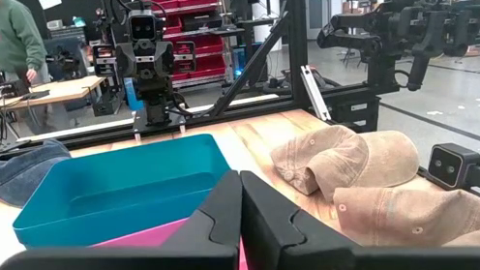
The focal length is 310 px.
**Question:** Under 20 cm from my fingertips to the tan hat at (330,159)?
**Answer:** no

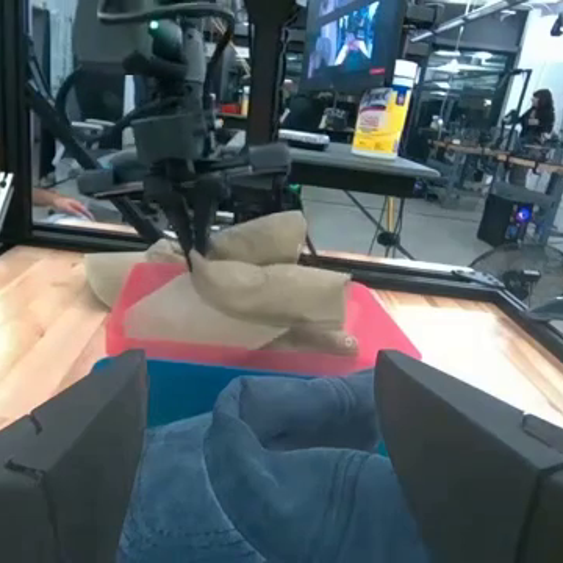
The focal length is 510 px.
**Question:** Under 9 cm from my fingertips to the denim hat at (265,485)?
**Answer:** no

